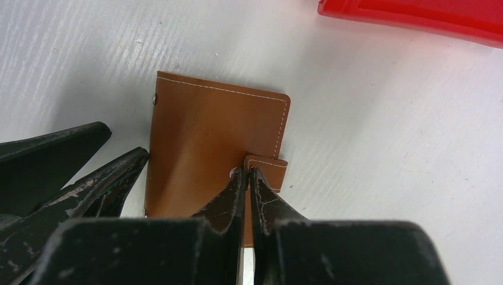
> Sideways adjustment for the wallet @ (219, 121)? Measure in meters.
Best guess: 0.017 m left.
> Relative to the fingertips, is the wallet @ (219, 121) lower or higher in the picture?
In the picture, the wallet @ (219, 121) appears higher than the fingertips.
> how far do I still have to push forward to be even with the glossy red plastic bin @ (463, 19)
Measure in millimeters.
Approximately 48 mm.
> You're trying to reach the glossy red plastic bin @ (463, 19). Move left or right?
Right, no doubt.
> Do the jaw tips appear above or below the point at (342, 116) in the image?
In the image, the jaw tips are below the point at (342, 116).
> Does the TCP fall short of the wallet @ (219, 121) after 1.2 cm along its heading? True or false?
True.
